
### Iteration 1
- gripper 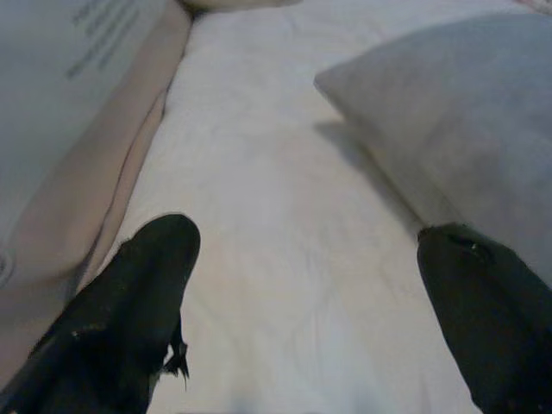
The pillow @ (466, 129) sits 0.249 metres from the camera.
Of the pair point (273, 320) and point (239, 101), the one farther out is point (239, 101).

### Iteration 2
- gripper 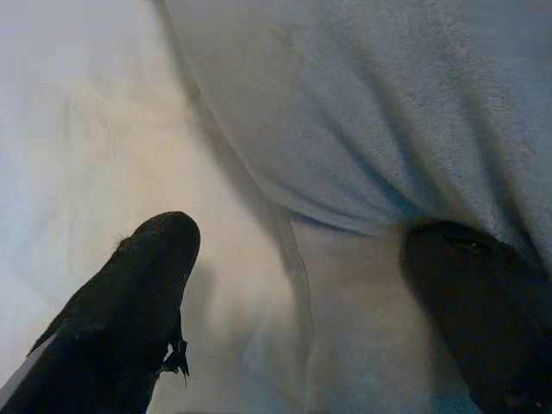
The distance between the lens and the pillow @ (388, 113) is 0.079 metres.

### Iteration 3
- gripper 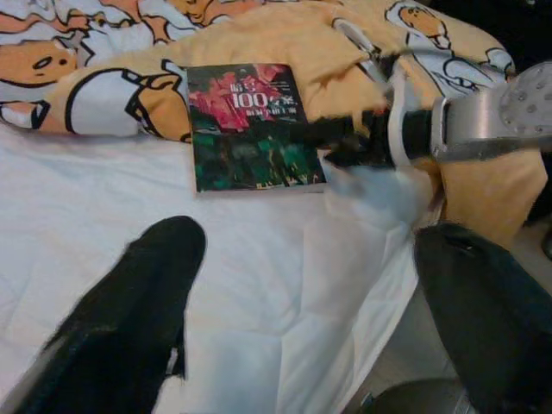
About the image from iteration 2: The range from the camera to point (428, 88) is 0.071 metres.
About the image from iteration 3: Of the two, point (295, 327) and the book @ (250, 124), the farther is the book @ (250, 124).
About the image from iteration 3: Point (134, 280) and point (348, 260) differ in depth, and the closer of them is point (134, 280).
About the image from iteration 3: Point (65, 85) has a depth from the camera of 0.352 metres.
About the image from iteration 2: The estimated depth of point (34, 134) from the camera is 0.193 metres.
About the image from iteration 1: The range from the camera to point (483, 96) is 0.250 metres.
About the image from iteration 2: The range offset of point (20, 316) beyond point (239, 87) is 0.046 metres.
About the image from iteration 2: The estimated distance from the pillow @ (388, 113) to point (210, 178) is 0.121 metres.
